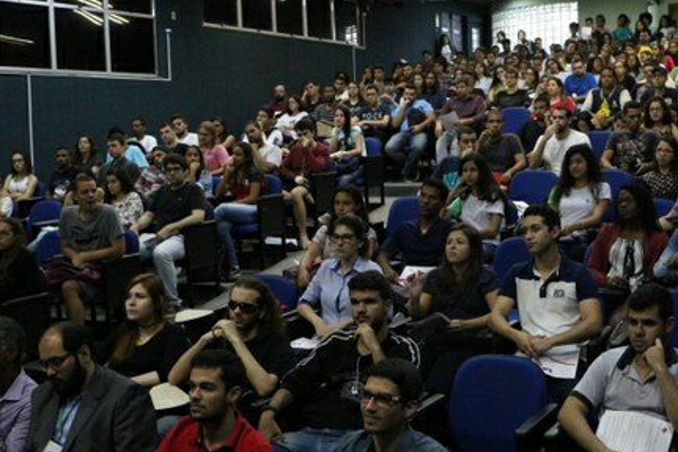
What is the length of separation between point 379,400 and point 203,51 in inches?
440

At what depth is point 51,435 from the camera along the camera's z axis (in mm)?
3334

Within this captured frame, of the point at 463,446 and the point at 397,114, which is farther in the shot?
the point at 397,114

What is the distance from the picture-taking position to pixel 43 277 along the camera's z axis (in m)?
5.80

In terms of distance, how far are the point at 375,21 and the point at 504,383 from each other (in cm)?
1459

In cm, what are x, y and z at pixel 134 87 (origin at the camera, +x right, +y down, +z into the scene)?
(-258, -175, 1212)

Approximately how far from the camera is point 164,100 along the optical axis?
1260 cm

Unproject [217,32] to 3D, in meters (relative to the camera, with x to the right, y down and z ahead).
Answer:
(-1.72, -2.76, 13.61)

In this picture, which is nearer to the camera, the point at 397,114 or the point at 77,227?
the point at 77,227

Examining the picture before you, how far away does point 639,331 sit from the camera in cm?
309

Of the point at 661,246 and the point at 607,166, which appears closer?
the point at 661,246

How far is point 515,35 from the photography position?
21103 mm

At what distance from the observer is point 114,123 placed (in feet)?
38.6

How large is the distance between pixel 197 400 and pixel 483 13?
1976cm

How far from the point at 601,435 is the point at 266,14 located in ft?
41.0

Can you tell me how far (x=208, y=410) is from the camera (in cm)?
294

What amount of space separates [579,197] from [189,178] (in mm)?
3332

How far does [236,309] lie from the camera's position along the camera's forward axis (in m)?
3.95

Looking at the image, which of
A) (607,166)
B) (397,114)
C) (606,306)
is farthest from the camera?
(397,114)

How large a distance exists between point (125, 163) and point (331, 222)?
15.5 feet

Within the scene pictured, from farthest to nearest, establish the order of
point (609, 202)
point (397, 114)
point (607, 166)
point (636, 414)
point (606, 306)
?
point (397, 114) → point (607, 166) → point (609, 202) → point (606, 306) → point (636, 414)

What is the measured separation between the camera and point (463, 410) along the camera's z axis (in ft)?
11.3

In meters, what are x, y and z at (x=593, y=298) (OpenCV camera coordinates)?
(1.13, 0.32, 4.08)
